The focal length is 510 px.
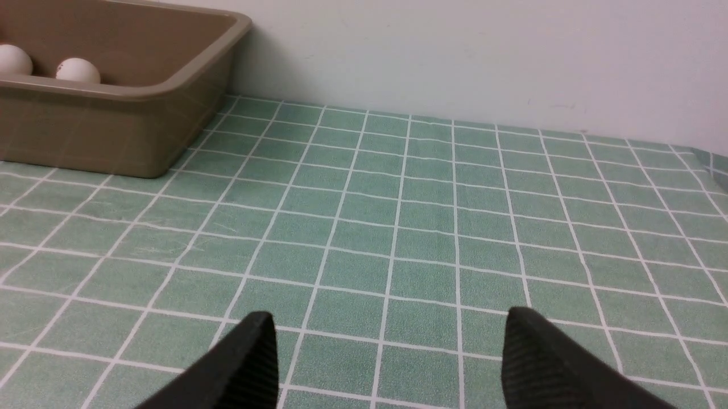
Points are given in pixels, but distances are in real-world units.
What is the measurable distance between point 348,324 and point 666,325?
21.3 centimetres

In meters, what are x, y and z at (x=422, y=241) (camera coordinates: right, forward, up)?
(0.037, 0.398, -0.022)

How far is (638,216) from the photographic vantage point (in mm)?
455

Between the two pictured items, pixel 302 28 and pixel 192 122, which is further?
pixel 302 28

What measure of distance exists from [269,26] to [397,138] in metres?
0.180

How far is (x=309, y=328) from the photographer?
0.316 m

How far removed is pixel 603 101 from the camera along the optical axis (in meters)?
0.562

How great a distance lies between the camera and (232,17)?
1.717ft

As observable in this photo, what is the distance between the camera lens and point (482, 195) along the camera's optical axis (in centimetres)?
46.0

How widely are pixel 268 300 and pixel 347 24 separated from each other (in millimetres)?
329

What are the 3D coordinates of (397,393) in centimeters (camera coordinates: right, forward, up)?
(1.2, 28.4, -9.9)

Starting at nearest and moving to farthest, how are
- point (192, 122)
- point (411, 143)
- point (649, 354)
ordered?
point (649, 354) < point (192, 122) < point (411, 143)

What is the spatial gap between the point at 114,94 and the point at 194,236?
0.367 feet

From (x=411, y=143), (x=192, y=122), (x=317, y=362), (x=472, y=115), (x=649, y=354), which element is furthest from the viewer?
(x=472, y=115)

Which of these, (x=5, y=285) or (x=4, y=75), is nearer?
(x=5, y=285)

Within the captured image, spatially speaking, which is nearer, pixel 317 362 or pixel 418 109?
pixel 317 362

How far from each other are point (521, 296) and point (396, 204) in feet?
0.431

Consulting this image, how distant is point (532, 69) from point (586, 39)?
5.8 centimetres

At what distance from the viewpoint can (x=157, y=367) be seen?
0.284 meters

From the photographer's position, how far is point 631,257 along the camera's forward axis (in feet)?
1.332

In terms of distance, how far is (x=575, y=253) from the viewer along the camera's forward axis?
404mm

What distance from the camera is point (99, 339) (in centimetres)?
29.6

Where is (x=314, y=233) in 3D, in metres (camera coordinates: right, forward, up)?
(-0.046, 0.392, -0.016)
